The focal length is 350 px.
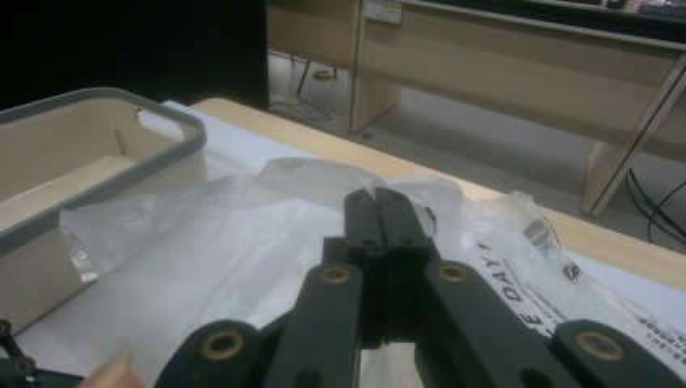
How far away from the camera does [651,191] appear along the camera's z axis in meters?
1.659

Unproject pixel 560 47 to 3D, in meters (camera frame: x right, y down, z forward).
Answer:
(0.795, -0.534, 1.272)

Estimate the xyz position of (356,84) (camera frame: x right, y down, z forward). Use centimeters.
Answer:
(7.3, -55.9, 179.9)

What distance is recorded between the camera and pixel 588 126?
4.500ft

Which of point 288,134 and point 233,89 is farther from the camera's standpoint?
point 233,89

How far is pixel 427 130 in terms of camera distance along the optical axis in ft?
6.932

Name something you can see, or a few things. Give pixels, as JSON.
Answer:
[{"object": "bag", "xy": [243, 235]}]

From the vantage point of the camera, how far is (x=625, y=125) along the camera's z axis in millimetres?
1309

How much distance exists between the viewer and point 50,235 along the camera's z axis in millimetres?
249

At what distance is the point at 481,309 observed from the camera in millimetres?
60

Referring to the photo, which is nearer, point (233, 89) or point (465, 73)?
point (233, 89)

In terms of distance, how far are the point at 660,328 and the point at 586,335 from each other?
0.299 meters

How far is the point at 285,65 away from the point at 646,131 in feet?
7.552

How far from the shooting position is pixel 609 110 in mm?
1308

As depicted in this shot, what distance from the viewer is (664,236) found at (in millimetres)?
1416

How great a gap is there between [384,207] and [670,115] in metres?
1.609

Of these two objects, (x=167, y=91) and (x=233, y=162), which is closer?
(x=233, y=162)

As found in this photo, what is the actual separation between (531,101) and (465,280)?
1.595 m
